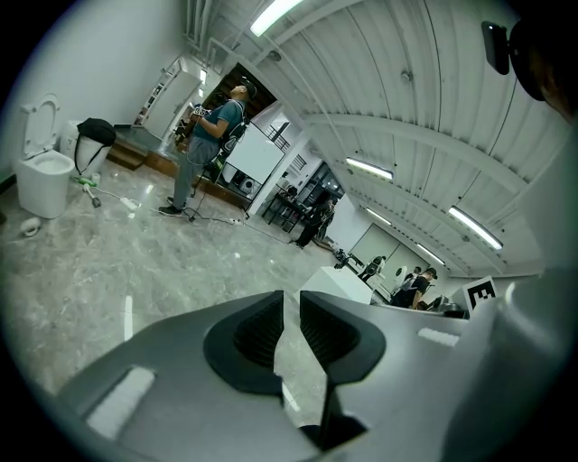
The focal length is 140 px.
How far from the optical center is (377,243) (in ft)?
16.986

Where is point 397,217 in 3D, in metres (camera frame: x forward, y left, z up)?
(4.235, -3.920, 0.327)

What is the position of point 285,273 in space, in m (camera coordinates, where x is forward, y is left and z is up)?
(2.100, 0.077, -0.752)

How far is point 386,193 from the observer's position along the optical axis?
3.649 m

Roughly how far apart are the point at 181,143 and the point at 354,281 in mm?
5089

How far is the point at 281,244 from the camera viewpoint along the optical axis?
3.113 meters

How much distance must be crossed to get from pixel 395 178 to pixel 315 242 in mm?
3941

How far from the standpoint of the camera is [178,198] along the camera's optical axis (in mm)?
1336

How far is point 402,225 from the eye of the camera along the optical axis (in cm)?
409.0

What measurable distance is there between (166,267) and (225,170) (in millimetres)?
3057

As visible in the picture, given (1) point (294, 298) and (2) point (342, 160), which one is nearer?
(1) point (294, 298)

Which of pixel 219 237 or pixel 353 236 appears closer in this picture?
pixel 219 237

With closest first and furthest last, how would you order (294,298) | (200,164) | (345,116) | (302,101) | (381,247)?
(200,164) → (294,298) → (345,116) → (302,101) → (381,247)

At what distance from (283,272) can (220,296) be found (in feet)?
3.803

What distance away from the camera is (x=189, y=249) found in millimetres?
1201

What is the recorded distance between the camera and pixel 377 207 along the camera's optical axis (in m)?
4.789

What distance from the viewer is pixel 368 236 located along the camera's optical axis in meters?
5.421

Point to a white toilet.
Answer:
[41,176]
